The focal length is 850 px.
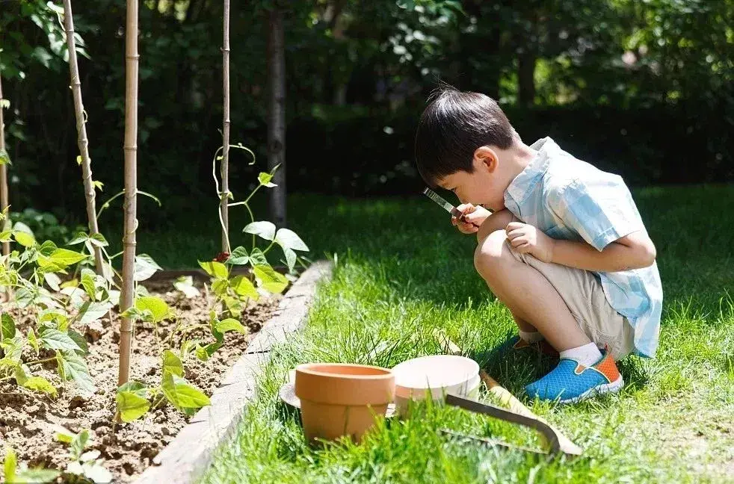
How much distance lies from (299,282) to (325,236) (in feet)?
3.77

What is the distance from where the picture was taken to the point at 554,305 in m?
2.06

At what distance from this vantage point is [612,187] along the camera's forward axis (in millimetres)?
1988

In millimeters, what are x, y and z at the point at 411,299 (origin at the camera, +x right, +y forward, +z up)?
(147, 2805, -192)

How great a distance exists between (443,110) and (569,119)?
4.70 meters

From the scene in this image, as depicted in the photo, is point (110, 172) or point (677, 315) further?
point (110, 172)

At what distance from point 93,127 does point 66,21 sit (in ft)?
8.97

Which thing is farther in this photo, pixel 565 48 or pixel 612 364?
pixel 565 48

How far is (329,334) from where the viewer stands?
2344mm

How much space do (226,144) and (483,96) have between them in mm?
787

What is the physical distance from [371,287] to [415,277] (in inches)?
10.8

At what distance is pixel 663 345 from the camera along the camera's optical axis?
2.35 meters

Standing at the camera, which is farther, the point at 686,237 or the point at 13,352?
the point at 686,237

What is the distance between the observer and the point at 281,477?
1.57 m

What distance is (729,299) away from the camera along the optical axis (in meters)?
2.75

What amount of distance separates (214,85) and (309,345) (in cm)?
344

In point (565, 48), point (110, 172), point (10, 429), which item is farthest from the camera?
point (565, 48)

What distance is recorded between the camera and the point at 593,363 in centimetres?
204

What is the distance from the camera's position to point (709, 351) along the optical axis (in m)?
2.27

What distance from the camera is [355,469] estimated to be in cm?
154

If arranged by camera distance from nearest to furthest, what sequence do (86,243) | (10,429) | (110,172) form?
(10,429) → (86,243) → (110,172)

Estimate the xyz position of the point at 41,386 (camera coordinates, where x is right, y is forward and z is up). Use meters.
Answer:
(-0.73, 1.89, -0.32)

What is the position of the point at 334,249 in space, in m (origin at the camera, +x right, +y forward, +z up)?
(-0.15, 3.80, -0.04)
